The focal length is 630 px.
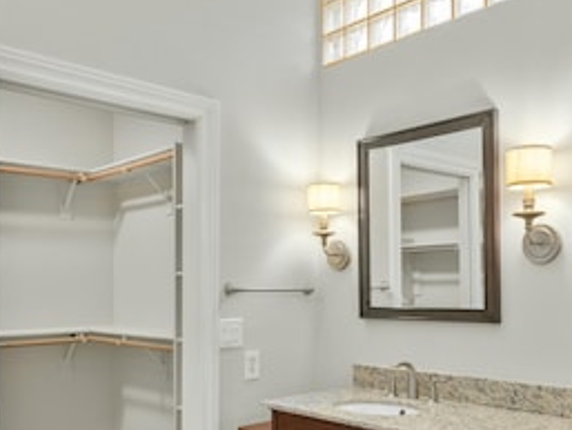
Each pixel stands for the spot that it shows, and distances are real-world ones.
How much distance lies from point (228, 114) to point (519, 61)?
1321 millimetres

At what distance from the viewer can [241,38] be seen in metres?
3.15

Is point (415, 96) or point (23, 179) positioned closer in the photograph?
point (415, 96)

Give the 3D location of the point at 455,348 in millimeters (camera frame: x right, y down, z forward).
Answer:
(758, 597, 2675)

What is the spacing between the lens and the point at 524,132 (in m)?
2.52

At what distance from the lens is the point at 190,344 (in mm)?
2884

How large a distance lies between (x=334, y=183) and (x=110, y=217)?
2.42m

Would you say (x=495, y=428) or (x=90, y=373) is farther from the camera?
(x=90, y=373)

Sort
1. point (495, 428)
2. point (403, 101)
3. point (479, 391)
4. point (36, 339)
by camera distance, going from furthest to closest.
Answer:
point (36, 339) > point (403, 101) > point (479, 391) > point (495, 428)

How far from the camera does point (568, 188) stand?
2354 millimetres

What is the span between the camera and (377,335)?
3007 mm

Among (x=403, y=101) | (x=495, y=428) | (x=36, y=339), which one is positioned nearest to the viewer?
(x=495, y=428)

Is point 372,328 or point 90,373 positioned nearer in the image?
point 372,328

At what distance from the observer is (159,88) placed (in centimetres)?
280

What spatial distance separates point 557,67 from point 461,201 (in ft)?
2.13

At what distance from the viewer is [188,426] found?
286cm

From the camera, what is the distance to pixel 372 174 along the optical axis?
3.12 metres

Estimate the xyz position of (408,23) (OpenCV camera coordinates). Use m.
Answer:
(0.60, -0.90, 3.06)

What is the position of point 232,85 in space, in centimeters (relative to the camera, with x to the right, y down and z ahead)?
(-23, -59, 308)

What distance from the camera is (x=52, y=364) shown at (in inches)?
182

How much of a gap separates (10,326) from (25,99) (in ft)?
5.15

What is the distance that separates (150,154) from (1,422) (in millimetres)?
2108

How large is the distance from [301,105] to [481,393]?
1.73 metres
